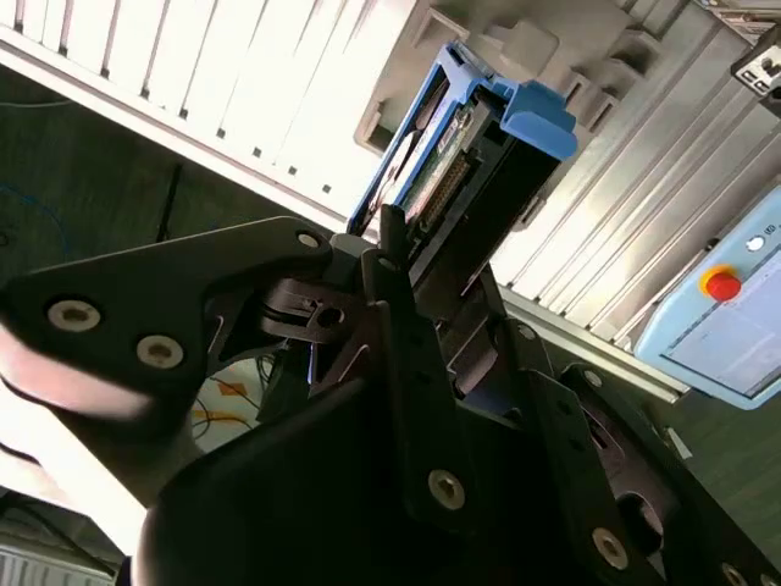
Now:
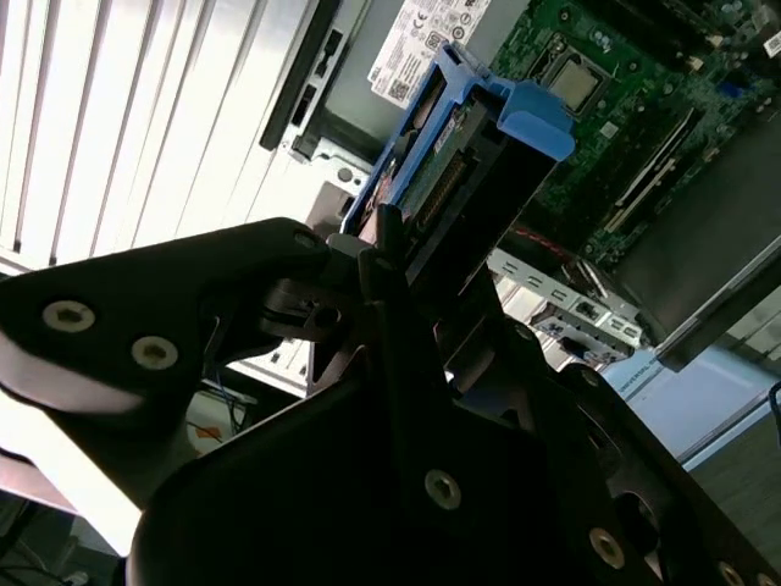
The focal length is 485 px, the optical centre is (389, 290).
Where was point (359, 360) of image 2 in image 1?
on the gripper
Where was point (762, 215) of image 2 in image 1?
out of view
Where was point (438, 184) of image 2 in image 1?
moved
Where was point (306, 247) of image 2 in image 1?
on the gripper
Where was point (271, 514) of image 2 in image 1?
on the gripper
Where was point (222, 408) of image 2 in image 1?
[249, 361]
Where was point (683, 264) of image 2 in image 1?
out of view
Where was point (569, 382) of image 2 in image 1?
on the gripper
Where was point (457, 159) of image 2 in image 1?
moved
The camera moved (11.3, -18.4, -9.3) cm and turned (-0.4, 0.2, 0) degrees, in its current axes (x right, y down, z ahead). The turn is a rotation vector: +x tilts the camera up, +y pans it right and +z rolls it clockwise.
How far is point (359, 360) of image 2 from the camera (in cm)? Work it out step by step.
In image 1: it moves with the camera, so can't triangulate
Depth ≈ 9.3 cm
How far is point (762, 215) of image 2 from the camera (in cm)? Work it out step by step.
In image 1: out of view, so can't triangulate
Depth ≈ 36.3 cm
